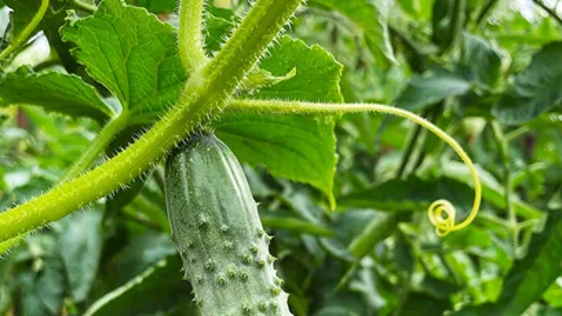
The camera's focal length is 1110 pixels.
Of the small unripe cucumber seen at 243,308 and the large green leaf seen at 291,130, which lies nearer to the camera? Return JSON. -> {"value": "small unripe cucumber"}
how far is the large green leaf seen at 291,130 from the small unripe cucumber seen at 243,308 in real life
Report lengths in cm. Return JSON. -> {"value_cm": 8.7}
